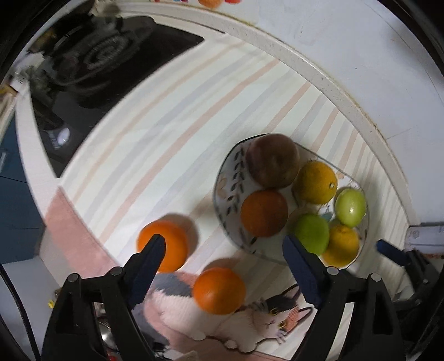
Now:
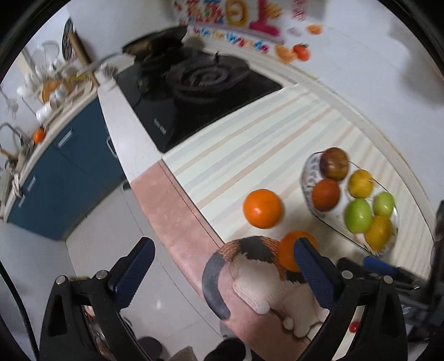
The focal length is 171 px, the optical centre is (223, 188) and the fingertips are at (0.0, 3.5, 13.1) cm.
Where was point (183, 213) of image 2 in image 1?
[91, 251]
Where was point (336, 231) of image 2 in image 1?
[273, 260]
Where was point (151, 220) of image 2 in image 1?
[69, 263]
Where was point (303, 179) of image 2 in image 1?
[219, 192]
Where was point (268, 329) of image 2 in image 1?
[213, 351]
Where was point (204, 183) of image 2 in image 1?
[100, 211]
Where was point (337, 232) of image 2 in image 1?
[274, 261]
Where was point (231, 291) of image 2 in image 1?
[160, 323]
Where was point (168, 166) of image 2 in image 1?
[66, 193]
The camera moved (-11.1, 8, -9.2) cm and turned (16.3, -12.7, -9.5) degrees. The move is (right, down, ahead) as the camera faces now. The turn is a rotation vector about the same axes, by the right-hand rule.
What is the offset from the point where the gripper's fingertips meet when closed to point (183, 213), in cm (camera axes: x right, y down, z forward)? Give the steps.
Match in image 1: (91, 251)
Lens distortion: too large to triangulate
Depth by eye: about 29.9 cm
Right of the camera: about -7.1 cm
Down from the camera: about 4.5 cm
Offset = (right, down, depth) - fingertips = (-7.1, 4.5, 29.9) - (0.0, 3.5, 13.1) = (-7.1, 1.0, 16.8) cm
Would the fingertips close on that exact spot? no
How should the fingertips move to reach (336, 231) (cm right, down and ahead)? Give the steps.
Match in image 1: (273, 260)
Lens distortion: significant, but it mostly cancels in the depth
Corrected for the turn = (273, 260) rotated by (-16.3, 12.7, 9.5) degrees = (312, 353)
Shift in y = 353 - 231 = 122 px
Pixels from centre = 353 - 188 = 165 px
Depth = (focal length * move down - pixels from centre * move ahead) / shift = (171 * 8 - 165 * (-9.2)) / 122 = (1368 - (-1518)) / 122 = 2886 / 122 = 23.7 cm
Right of the camera: about 19.3 cm
Down from the camera: about 7.2 cm
Offset = (right, down, depth) - fingertips = (19.3, 7.2, 23.7) - (0.0, 3.5, 13.1) = (19.3, 3.7, 10.6) cm
Would the fingertips close on that exact spot? no
